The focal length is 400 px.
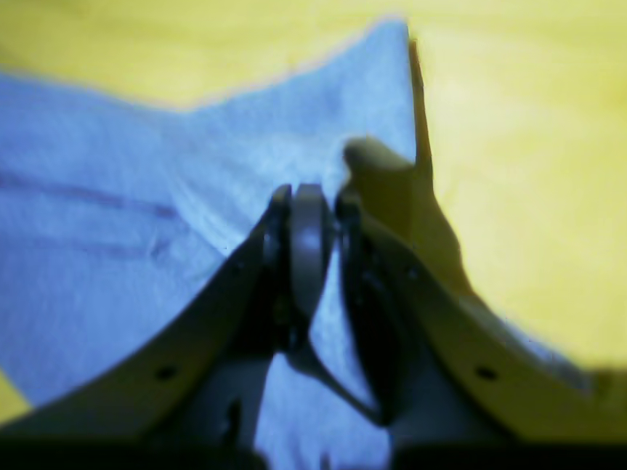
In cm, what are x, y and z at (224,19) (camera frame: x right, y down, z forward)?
(-6.2, -15.2, 28.1)

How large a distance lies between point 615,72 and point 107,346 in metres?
0.305

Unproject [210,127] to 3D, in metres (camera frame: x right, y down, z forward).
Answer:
(-0.060, -0.063, 0.235)

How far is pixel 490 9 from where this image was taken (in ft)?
0.711

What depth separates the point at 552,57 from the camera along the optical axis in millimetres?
200

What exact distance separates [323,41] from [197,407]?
242 mm

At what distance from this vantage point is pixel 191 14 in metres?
0.293

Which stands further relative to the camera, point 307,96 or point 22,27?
point 22,27

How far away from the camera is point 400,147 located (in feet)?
0.642

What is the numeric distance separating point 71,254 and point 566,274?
280 mm

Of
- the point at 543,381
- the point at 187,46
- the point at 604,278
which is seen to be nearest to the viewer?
the point at 543,381

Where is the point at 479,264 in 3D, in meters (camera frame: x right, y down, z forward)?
(0.079, 0.014, 0.189)

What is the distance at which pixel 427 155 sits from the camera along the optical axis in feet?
0.674

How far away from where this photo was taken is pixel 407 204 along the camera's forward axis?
0.201 metres

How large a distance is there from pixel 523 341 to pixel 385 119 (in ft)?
0.395

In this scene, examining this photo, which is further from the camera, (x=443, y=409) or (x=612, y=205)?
(x=612, y=205)

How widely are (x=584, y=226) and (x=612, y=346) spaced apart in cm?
5.2

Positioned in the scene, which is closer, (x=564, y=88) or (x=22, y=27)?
(x=564, y=88)

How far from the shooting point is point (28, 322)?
0.260 meters

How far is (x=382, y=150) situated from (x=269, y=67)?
11.2 centimetres

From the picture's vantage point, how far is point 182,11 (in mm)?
296

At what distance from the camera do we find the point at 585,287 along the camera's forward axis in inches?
6.77

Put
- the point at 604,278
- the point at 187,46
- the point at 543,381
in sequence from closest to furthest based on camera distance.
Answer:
the point at 543,381
the point at 604,278
the point at 187,46
